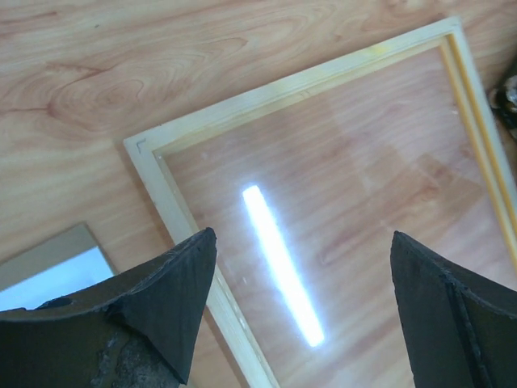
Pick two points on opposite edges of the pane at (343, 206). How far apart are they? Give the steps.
Physical span ≈ 26.9 cm
Endpoints: (301, 103), (408, 362)
Span in the image = √((408 - 301)² + (362 - 103)²) = 280 px
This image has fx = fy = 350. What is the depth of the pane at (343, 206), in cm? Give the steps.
Distance from the camera = focal length × physical span / span in the image = 350 × 26.9 / 280 = 33.6 cm
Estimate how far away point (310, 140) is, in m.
0.30
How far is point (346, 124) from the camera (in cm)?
31.8
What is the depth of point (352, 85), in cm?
32.1
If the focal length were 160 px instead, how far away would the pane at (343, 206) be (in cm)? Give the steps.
Distance from the camera = focal length × physical span / span in the image = 160 × 26.9 / 280 = 15.4 cm
